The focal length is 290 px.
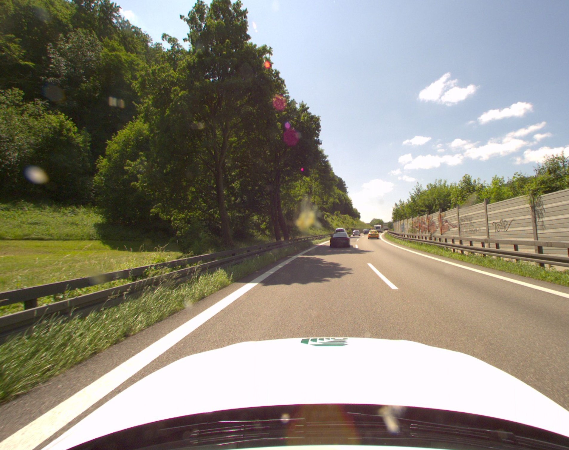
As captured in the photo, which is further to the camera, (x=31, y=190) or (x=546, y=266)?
(x=31, y=190)

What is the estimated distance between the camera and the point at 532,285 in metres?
7.27

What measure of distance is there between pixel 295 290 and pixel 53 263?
17.2 meters

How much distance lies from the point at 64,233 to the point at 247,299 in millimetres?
26209

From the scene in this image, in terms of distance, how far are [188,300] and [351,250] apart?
17.0 m

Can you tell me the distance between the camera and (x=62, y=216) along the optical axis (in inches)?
1253

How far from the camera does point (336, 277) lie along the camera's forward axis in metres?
9.33

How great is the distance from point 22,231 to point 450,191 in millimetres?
38382

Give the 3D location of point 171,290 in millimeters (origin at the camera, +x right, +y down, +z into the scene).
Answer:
(-2307, 1354, 6394)

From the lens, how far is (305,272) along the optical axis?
10697 mm

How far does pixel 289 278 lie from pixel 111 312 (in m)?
5.45

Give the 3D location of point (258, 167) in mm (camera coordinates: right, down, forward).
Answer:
(-1996, -4852, 25194)

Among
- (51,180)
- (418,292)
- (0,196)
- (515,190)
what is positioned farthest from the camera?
(51,180)

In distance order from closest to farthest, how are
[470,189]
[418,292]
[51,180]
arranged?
1. [418,292]
2. [470,189]
3. [51,180]

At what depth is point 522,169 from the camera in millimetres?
14593

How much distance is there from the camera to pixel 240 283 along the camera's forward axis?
876 centimetres

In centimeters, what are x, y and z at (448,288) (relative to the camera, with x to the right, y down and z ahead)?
(438, 166, 717)

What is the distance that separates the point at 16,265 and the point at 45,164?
24105mm

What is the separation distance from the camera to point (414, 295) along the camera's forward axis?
21.5 feet

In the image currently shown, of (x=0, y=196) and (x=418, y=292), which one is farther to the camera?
(x=0, y=196)

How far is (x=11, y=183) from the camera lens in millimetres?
41434

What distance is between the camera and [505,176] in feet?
68.8

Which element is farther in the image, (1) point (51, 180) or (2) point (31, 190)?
(1) point (51, 180)
